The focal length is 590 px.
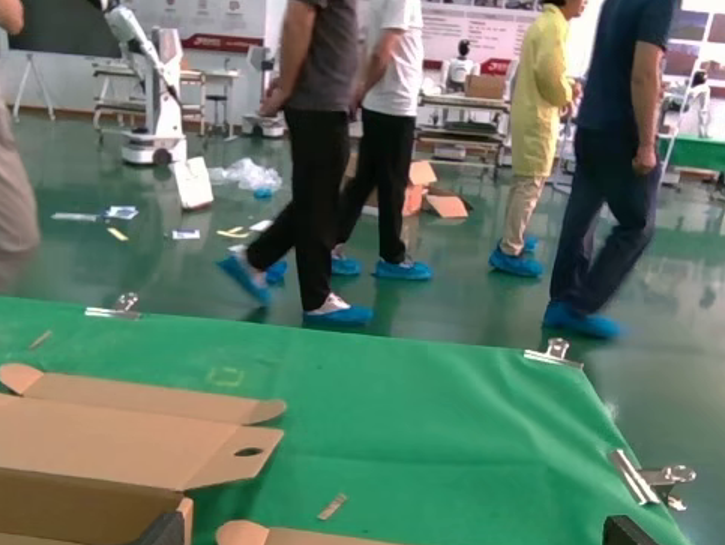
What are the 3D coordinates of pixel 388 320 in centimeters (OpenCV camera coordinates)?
(11.7, 22.0, 270.5)

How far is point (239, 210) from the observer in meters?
4.29

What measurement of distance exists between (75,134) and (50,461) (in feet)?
22.74

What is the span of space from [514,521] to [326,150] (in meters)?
1.70

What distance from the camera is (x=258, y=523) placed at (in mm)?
460

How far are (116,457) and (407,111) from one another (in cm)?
234.2

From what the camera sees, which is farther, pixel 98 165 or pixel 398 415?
pixel 98 165

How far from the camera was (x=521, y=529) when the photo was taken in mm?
478

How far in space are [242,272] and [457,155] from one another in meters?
4.35

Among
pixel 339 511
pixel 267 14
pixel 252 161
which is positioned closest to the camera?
pixel 339 511

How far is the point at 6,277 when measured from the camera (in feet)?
9.01

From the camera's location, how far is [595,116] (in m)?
2.22

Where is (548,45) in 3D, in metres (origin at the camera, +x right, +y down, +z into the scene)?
(0.880, -1.072, 2.780)

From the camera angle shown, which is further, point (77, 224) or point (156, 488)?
point (77, 224)

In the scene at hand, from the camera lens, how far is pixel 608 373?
94.46 inches

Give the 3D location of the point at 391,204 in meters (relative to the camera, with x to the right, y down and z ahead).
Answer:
(0.139, -0.329, 2.882)

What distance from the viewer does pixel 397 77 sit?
2517 millimetres

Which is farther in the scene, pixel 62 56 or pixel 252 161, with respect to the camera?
pixel 62 56

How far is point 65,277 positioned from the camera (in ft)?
9.38

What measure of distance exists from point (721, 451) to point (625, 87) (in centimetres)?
129.4

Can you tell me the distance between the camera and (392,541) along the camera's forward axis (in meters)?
0.46

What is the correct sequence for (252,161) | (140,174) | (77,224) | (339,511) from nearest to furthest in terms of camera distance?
(339,511) → (77,224) → (140,174) → (252,161)

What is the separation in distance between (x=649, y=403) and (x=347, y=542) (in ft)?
6.87
